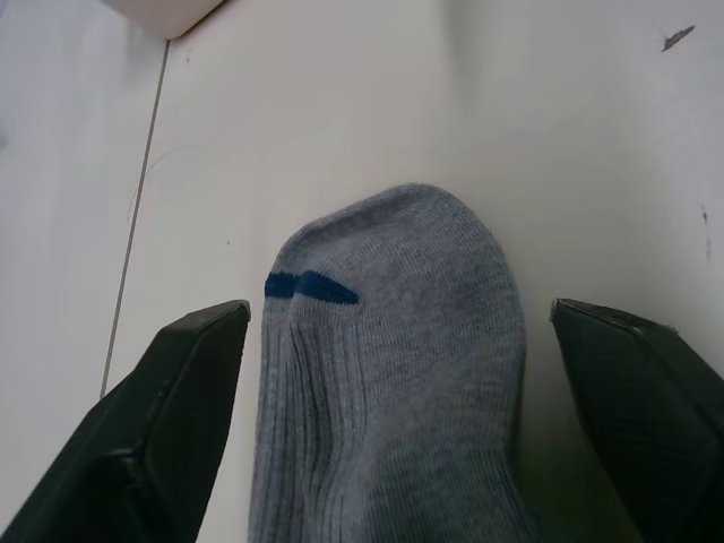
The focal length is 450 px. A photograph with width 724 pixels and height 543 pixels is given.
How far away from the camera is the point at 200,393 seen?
0.067m

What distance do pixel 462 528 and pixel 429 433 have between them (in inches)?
0.65

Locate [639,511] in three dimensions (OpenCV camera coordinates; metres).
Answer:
(0.042, 0.037, 0.067)

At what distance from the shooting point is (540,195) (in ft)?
0.388

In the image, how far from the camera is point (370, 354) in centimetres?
10.7

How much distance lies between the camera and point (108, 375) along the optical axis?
8.98 inches

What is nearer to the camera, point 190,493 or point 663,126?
point 190,493

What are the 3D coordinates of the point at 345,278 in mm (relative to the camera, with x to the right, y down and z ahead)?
(-5, 2, 118)

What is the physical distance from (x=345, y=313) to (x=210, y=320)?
4.4 centimetres

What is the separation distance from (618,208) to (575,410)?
0.049 metres

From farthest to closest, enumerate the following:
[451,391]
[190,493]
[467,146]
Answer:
[467,146] > [451,391] > [190,493]

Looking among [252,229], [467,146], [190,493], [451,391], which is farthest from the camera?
[252,229]

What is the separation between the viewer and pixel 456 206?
4.16 inches

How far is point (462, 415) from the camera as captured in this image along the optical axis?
3.23 inches

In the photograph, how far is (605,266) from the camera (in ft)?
0.345

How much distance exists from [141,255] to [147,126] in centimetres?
9.0

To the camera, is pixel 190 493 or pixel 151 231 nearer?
pixel 190 493

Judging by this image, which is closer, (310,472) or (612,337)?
(612,337)

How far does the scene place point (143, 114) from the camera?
0.930 feet

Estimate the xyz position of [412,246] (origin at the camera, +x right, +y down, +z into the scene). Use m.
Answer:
(0.012, -0.006, 0.110)

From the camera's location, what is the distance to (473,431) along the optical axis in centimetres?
7.9

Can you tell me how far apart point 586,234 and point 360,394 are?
0.067m

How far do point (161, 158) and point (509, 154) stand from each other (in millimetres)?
205
